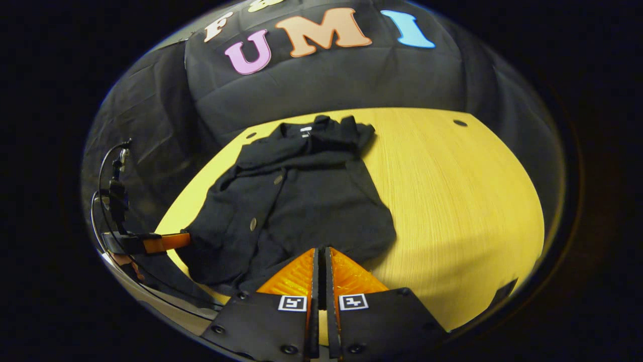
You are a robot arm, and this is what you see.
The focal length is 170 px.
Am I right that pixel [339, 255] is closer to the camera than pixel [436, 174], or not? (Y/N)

Y

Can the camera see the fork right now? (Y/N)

N

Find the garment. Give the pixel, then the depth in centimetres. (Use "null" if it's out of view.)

[301, 201], 26.8 cm

